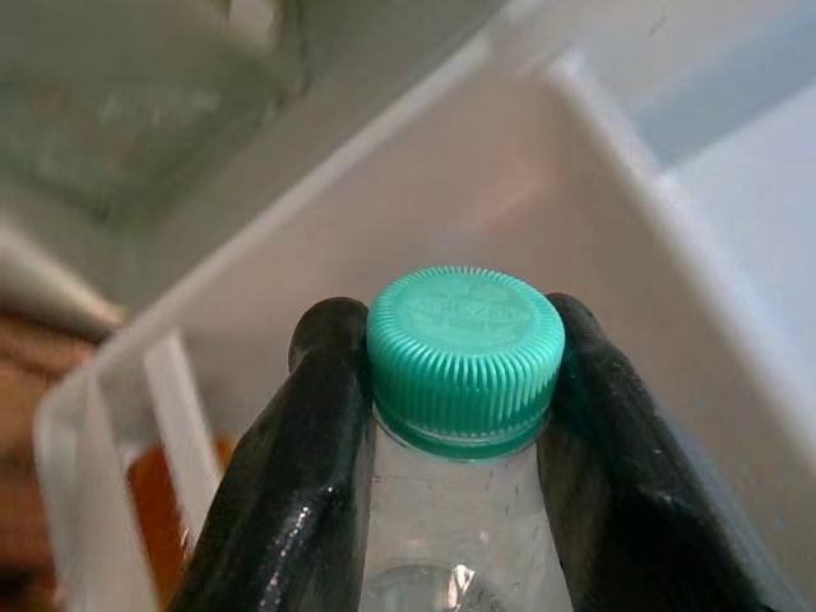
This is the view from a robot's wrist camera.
The teal cap — how wide is it in reality? Tell me briefly.
Answer:
About 1.1 in.
In this picture, how far from the camera is the teal cap? Tell me briefly.
Answer:
Approximately 2.9 in.
